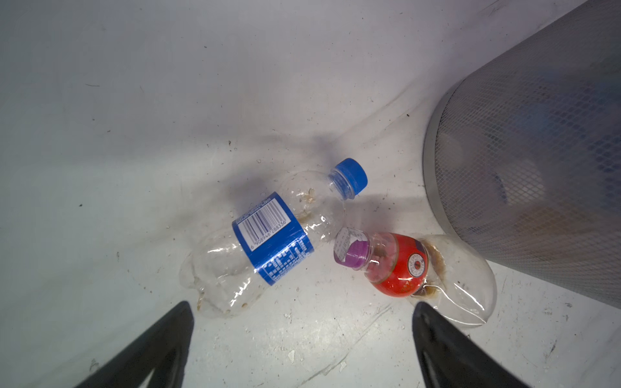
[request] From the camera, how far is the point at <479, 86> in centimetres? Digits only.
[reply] 19.8
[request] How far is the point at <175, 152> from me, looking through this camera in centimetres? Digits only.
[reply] 19.2
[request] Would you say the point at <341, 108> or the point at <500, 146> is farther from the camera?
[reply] point at <341, 108>
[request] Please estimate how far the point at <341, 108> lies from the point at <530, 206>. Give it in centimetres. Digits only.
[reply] 16.6
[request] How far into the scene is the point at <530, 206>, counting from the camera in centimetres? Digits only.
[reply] 15.1
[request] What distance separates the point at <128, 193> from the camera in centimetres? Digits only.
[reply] 18.5
